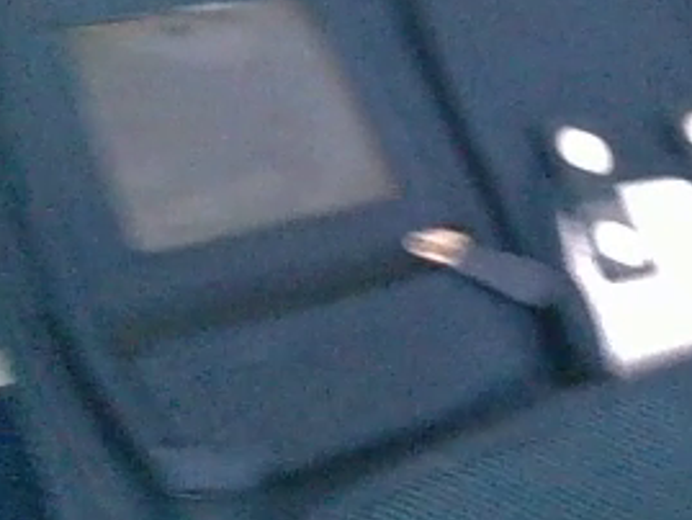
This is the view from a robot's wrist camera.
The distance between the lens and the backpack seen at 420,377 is 29 cm.
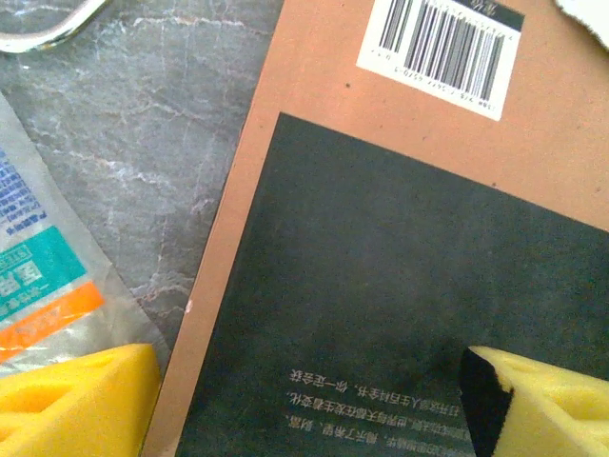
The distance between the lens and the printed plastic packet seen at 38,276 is 9 cm.
